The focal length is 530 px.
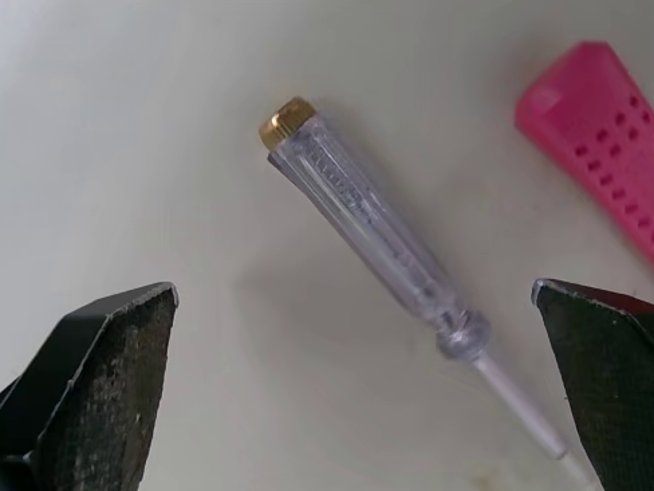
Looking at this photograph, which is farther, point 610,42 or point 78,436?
point 610,42

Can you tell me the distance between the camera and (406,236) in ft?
0.380

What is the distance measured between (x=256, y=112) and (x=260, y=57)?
0.011m

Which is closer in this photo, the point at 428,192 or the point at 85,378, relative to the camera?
the point at 85,378

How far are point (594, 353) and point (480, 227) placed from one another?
0.146 ft

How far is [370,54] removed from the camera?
4.42 inches

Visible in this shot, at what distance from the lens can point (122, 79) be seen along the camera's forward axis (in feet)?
0.354

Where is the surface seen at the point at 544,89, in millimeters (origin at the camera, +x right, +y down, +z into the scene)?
(45, -32, 110)

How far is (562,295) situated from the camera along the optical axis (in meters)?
0.093

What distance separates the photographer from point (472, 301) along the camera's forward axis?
0.396 ft

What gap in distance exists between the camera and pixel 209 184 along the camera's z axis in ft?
0.367

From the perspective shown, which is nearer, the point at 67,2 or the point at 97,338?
the point at 97,338

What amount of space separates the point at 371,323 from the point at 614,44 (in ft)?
0.270

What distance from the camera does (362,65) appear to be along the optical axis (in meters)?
0.112

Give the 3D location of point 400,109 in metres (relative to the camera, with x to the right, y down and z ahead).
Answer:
(0.016, -0.029, 0.114)

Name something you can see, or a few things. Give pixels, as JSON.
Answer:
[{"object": "clear-handled screwdriver", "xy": [379, 232]}]

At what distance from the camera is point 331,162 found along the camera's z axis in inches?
4.42

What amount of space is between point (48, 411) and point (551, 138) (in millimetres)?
107
